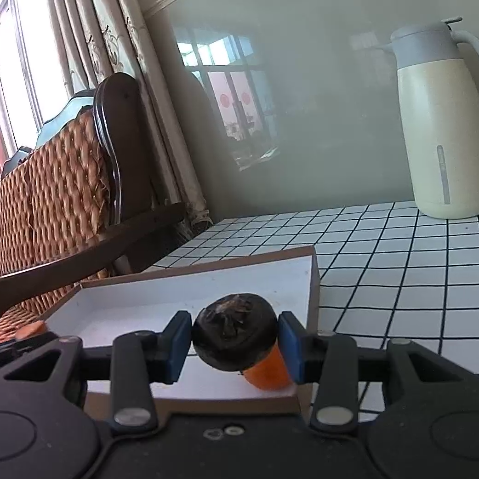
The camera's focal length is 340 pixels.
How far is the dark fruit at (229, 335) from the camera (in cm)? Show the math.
True size ≈ 3.2 cm
Opposite edges: (198, 354), (273, 310)
Apparent size = √((273 − 198)² + (354 − 310)²) = 87 px
Distance = focal length × true size ÷ apparent size = 340 × 3.2 ÷ 87 = 12.5 cm
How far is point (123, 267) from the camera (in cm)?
68.2
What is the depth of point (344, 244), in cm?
45.0
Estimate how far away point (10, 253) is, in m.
1.165
